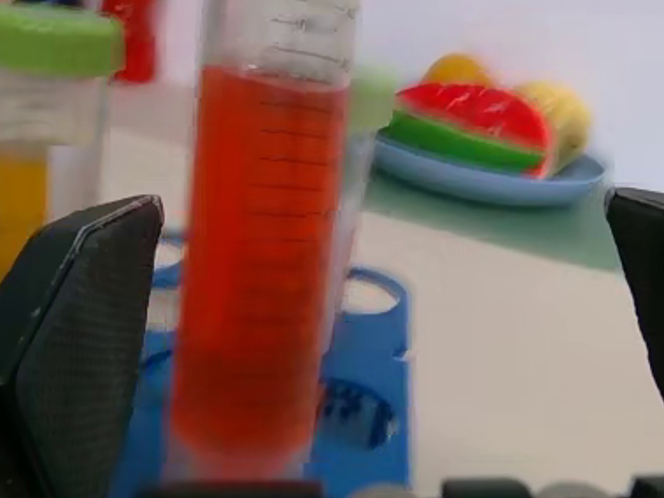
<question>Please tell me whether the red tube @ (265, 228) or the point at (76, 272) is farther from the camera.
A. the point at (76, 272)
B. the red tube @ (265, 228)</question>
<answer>B</answer>
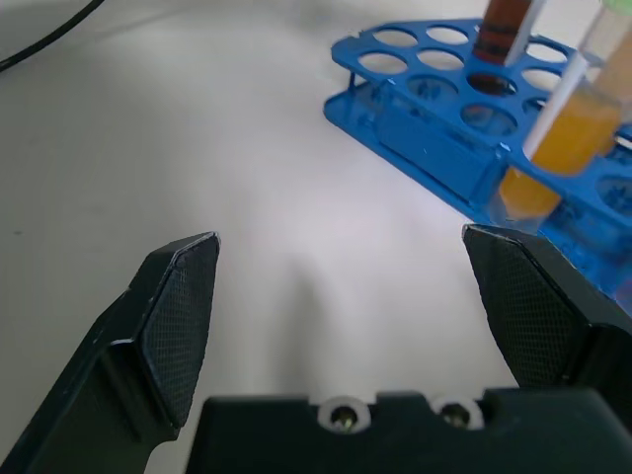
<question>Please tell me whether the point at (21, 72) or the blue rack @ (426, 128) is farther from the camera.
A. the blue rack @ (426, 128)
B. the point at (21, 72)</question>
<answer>B</answer>
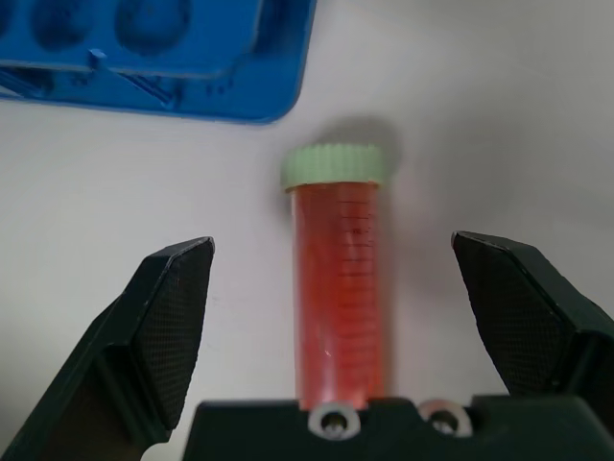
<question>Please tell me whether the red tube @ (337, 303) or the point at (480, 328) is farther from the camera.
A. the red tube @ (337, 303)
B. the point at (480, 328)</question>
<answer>A</answer>
